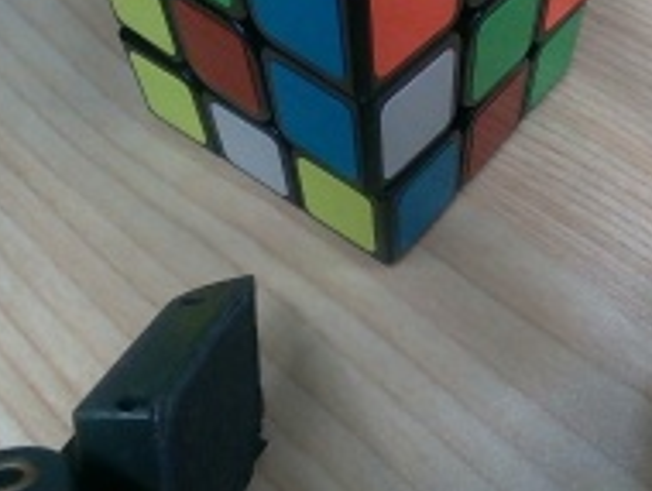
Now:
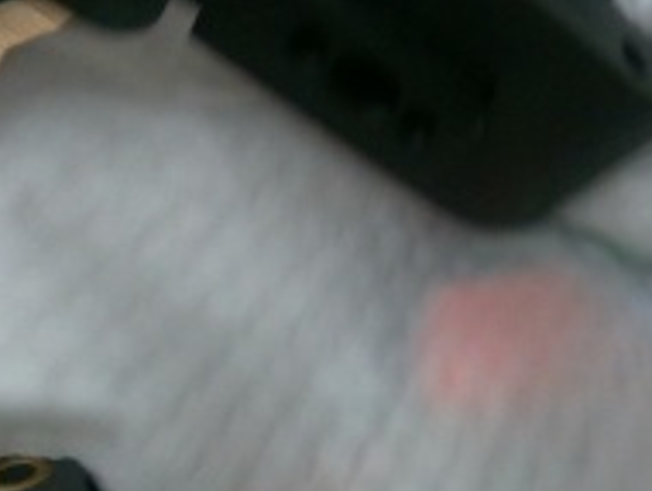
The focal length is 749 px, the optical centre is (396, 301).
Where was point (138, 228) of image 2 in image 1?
out of view
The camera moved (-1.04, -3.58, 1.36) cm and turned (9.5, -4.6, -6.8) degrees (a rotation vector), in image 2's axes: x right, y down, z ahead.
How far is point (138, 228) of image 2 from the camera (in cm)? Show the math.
In image 1: out of view, so can't triangulate
Depth ≈ 6.3 cm
